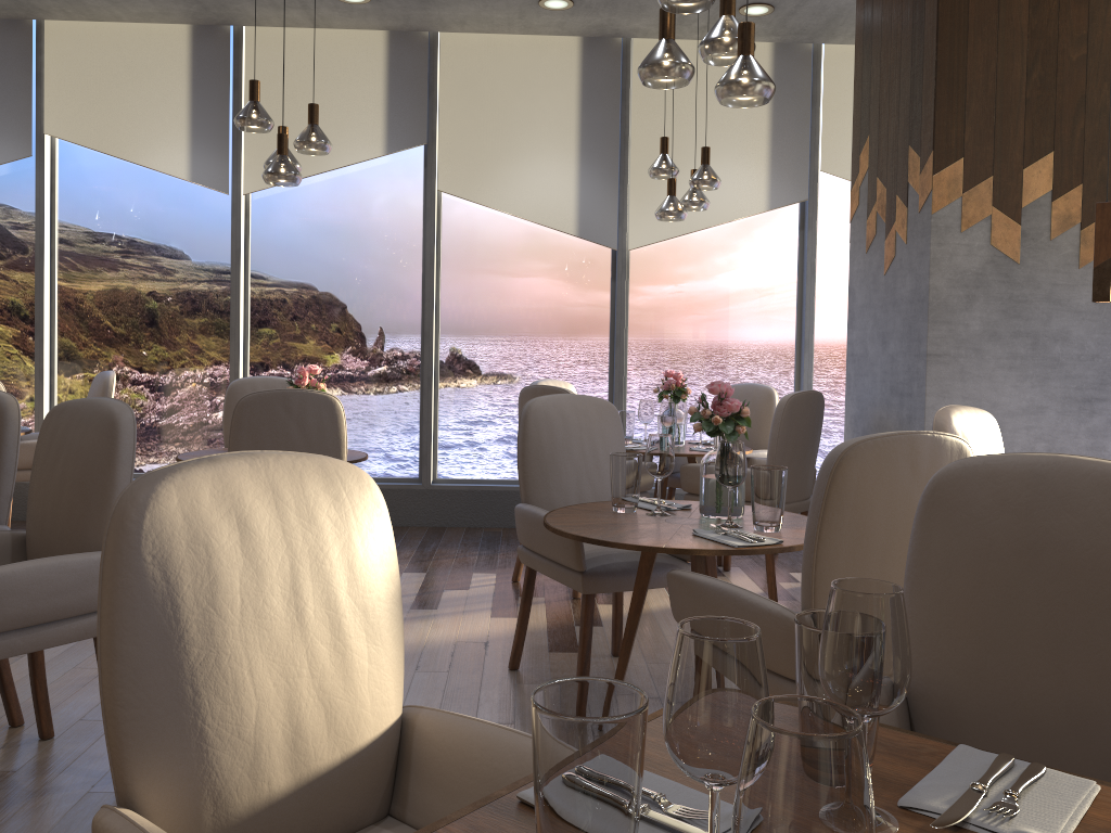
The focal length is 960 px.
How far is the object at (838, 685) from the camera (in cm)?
109.9
